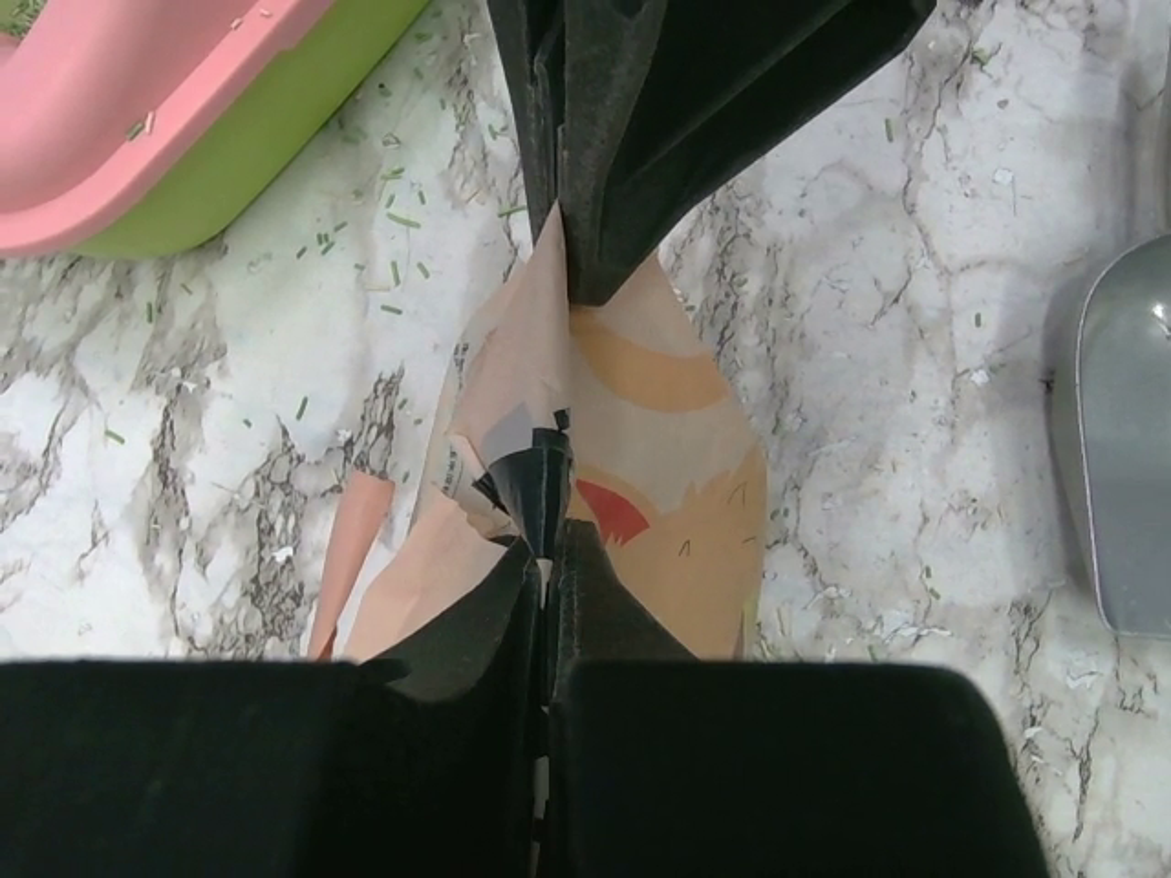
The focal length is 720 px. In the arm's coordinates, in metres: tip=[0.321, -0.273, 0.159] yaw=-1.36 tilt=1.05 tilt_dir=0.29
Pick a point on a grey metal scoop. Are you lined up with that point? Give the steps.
Grey metal scoop: pixel (1111, 379)
Spot straight below the gripper: (618, 553)
Error right in the image ~ 0.188 m
Error up in the image ~ 0.063 m
Image right, in the arm's axes = (cos(yaw), sin(yaw)) = (cos(-1.36), sin(-1.36)) = (0.209, -0.978)
Image up, in the arm's axes = (-sin(yaw), cos(yaw)) = (0.978, 0.209)
Move = error right * image right + error up * image up = 0.188 * (0.209, -0.978) + 0.063 * (0.978, 0.209) = (0.101, -0.171) m
New position = tip + move = (0.321, -0.273) + (0.101, -0.171) = (0.422, -0.444) m
Length of the move = sqrt(0.101**2 + (-0.171)**2) = 0.199 m
Lined up (within 0.02 m)? 0.199 >= 0.02, so no
